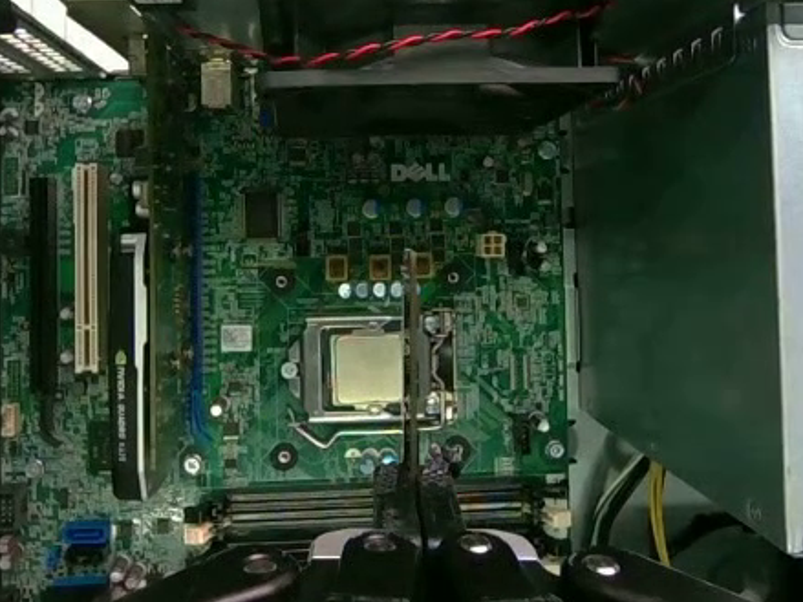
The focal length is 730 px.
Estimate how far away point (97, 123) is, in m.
0.311
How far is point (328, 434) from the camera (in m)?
0.312
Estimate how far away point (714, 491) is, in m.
0.213
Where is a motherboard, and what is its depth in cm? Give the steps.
Location: (209, 268)
Edges: (2, 348), (562, 337)
Apparent size = √((562 − 2)² + (348 − 337)²) = 560 px
Real size ≈ 24.1 cm
Depth = focal length × real size ÷ apparent size = 730 × 24.1 ÷ 560 = 31.4 cm
